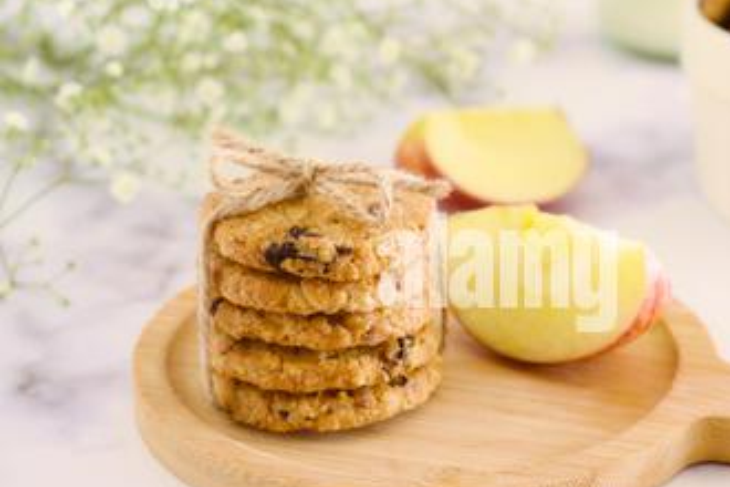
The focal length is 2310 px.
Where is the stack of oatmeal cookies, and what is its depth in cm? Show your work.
Pixel: (321, 313)
Endpoints: (211, 377), (434, 244)
Size in pixels = sqrt((434 - 211)**2 + (377 - 244)**2) = 260 px
True size ~ 7.0 cm
Distance = focal length * true size / size in pixels = 2310 * 7.0 / 260 = 62.2 cm
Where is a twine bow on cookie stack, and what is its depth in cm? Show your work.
Pixel: (286, 182)
Endpoints: (202, 220), (447, 182)
Size in pixels = sqrt((447 - 202)**2 + (220 - 182)**2) = 248 px
True size ~ 6.8 cm
Distance = focal length * true size / size in pixels = 2310 * 6.8 / 248 = 63.3 cm
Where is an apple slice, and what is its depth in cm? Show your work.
Pixel: (549, 284)
Endpoints: (447, 262), (662, 308)
Size in pixels = sqrt((662 - 447)**2 + (308 - 262)**2) = 220 px
True size ~ 6.2 cm
Distance = focal length * true size / size in pixels = 2310 * 6.2 / 220 = 65.1 cm
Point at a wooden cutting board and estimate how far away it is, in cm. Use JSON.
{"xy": [520, 437], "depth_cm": 63.1}
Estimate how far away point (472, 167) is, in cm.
78.8
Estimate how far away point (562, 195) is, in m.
0.799
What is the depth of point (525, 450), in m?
0.624
